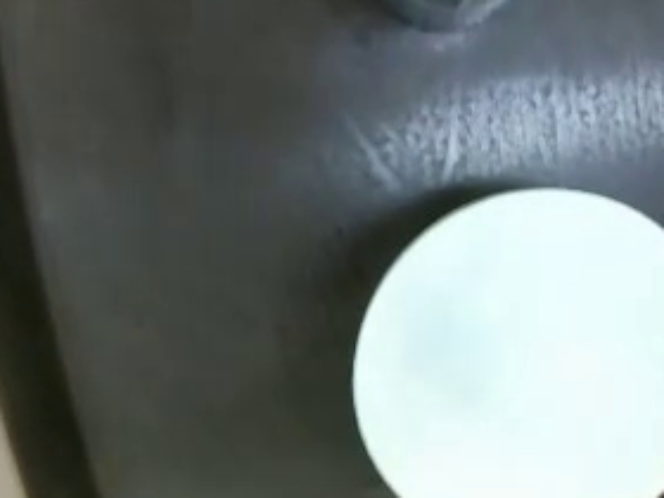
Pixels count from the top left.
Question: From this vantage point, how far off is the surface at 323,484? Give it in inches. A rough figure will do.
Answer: 12 in.

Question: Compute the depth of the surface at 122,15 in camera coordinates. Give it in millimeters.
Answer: 279 mm.

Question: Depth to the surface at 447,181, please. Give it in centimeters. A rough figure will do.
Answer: 28 cm.

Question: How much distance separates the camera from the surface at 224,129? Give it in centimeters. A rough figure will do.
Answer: 28 cm.

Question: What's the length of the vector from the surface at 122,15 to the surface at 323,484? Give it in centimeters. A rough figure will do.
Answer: 18 cm.

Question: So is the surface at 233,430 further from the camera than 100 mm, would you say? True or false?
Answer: True.

